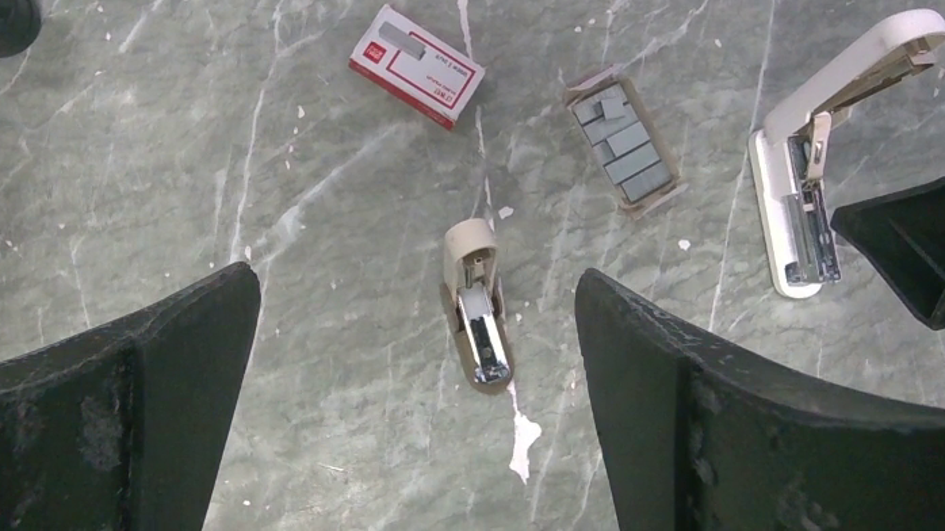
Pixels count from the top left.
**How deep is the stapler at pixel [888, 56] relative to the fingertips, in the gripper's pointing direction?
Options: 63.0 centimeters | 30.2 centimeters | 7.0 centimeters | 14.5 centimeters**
14.5 centimeters

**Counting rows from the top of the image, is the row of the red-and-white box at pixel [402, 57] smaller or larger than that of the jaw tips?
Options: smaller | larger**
smaller

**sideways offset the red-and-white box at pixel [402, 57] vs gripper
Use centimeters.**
left by 1.6 centimeters

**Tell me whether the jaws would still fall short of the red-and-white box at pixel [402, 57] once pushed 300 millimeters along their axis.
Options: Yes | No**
No

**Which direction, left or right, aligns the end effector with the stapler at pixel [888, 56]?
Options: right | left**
right

